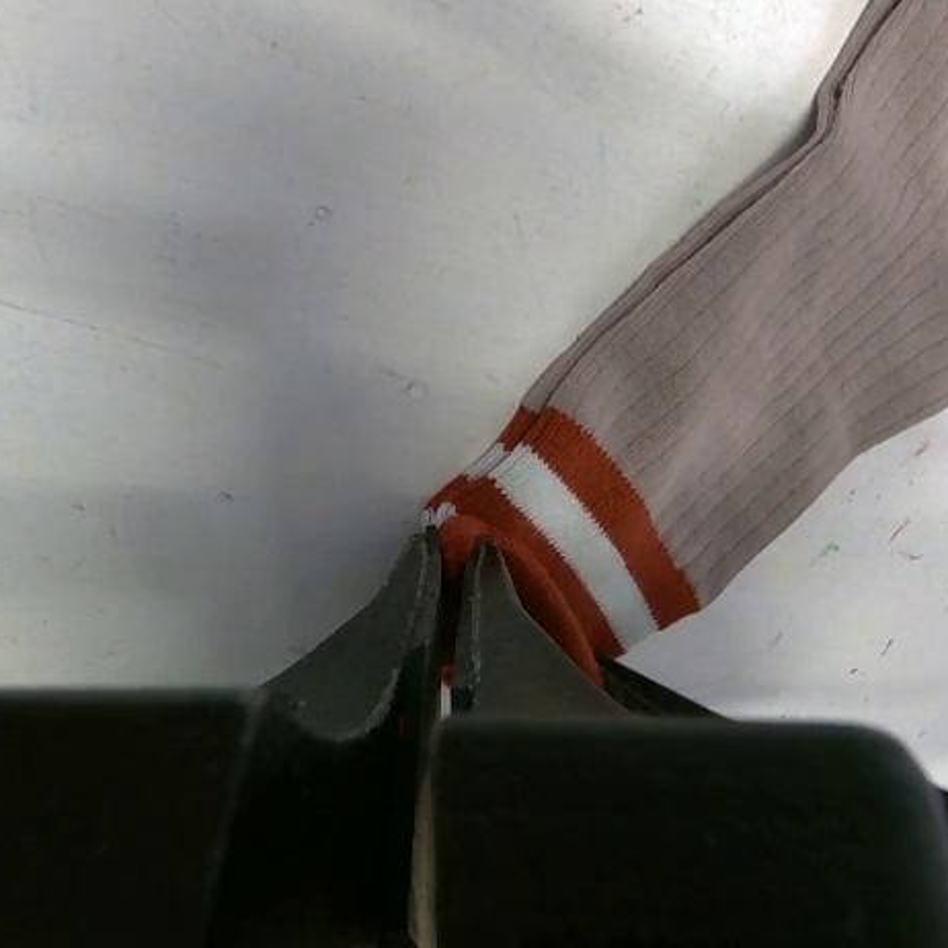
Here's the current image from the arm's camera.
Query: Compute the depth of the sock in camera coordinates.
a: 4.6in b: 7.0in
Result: b
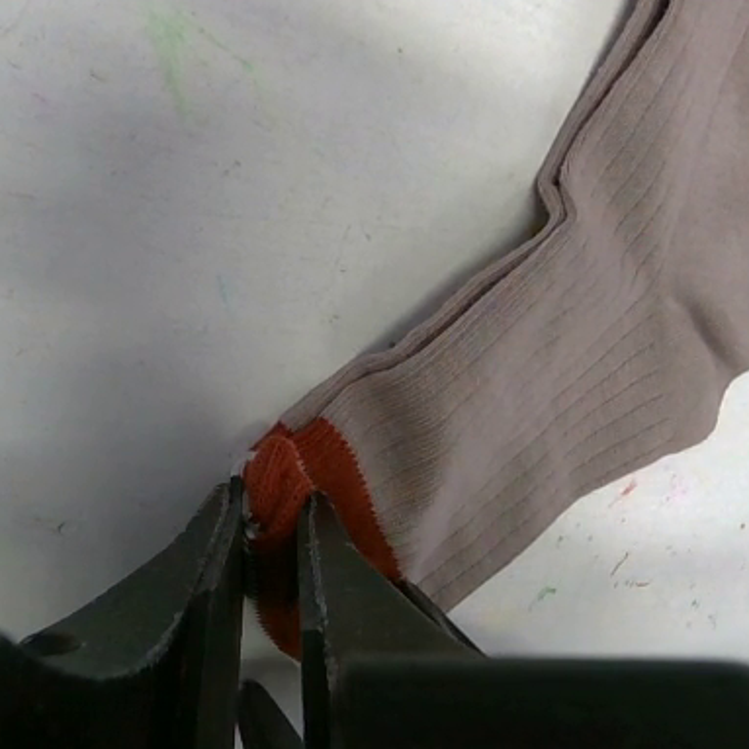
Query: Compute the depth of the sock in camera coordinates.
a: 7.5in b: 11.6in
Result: a
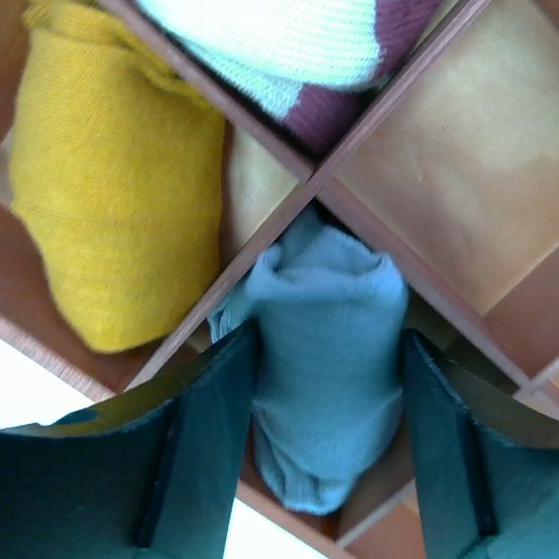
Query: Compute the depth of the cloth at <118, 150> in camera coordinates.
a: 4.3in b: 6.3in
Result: a
